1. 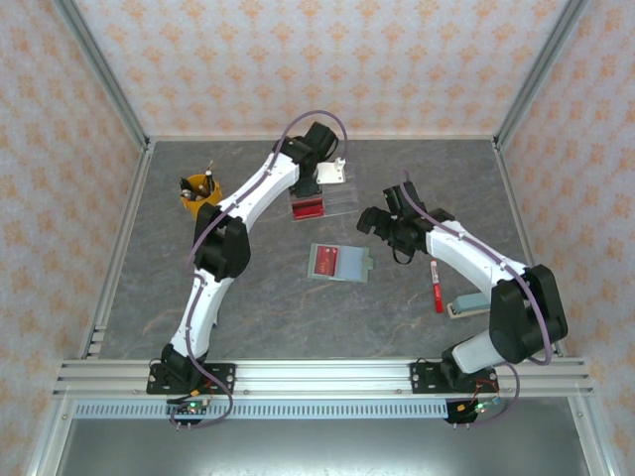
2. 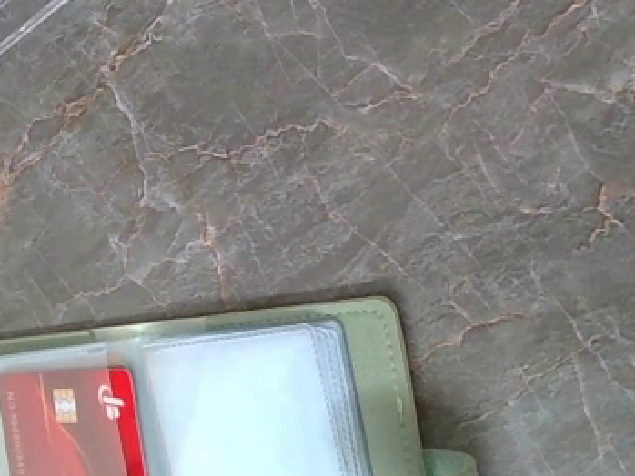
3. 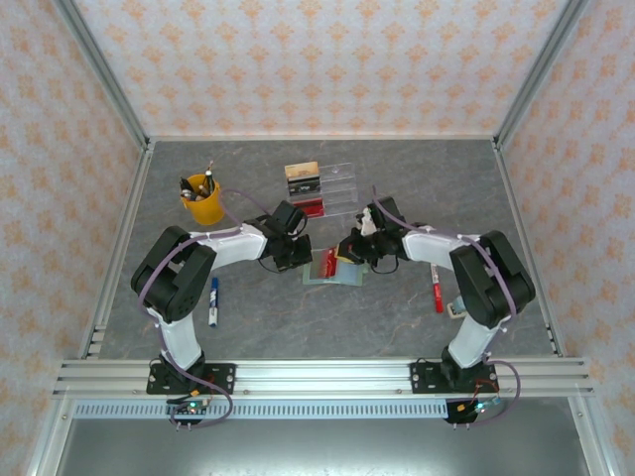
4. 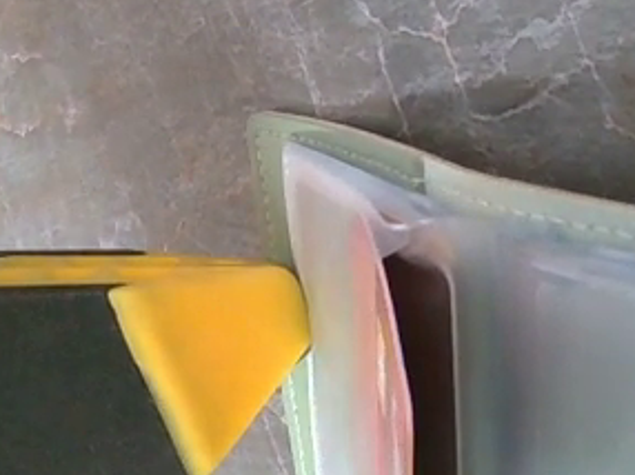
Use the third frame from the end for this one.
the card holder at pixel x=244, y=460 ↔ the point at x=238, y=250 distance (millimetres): 59
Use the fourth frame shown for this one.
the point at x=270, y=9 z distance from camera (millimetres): 156
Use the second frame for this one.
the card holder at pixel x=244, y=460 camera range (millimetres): 206
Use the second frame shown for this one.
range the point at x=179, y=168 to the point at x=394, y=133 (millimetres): 67
